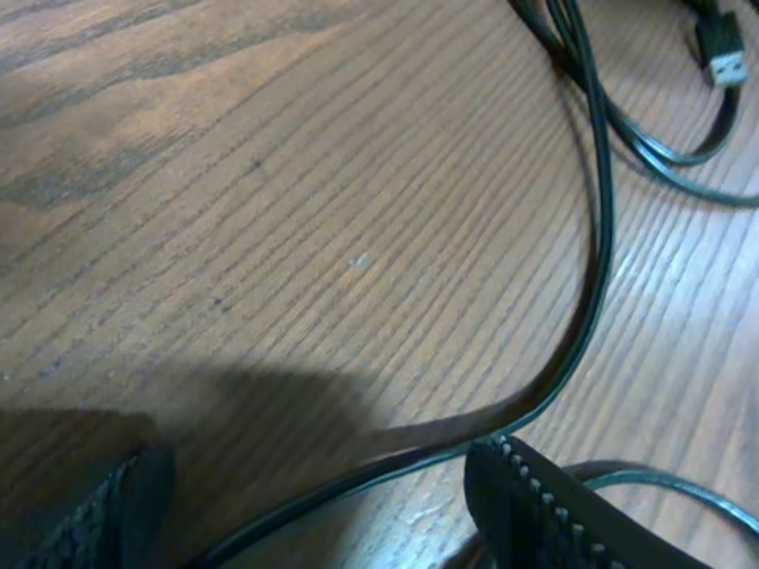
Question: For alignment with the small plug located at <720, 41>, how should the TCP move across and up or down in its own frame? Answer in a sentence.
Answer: Move 7.0 in to the right and 2.7 in up.

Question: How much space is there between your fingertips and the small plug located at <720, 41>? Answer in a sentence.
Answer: I estimate 10.4 in.

